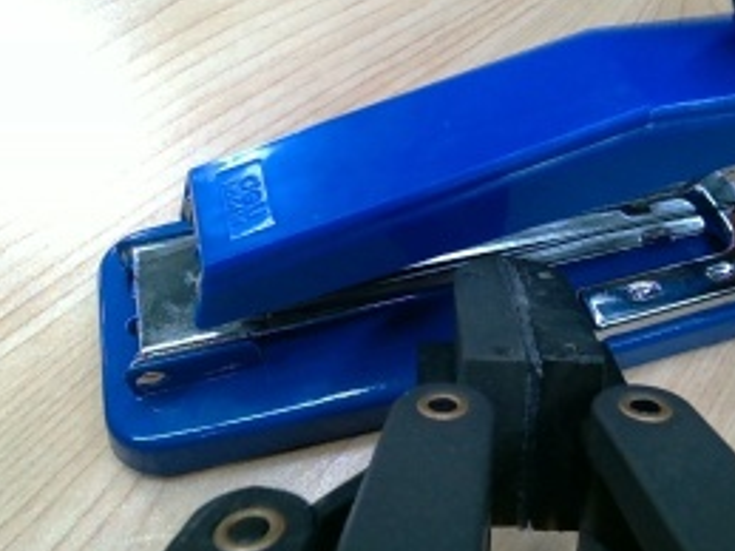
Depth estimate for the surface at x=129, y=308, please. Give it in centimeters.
11.8cm
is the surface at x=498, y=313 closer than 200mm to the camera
Yes
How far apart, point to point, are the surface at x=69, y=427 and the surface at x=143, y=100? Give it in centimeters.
9.1cm
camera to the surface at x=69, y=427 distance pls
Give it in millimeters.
117mm
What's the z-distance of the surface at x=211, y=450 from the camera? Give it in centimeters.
10.6cm
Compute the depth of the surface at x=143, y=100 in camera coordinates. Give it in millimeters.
172mm
